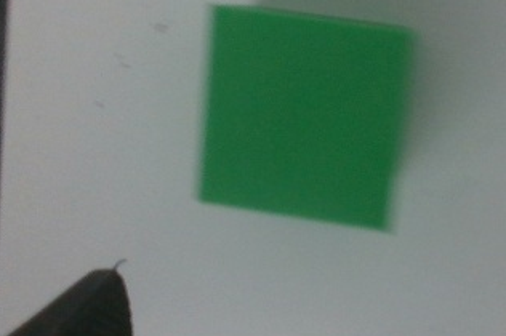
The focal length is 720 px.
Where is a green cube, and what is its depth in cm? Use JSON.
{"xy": [306, 114], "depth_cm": 18.4}
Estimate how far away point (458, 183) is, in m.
0.23
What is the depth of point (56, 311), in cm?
9.9
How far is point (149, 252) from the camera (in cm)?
24.7
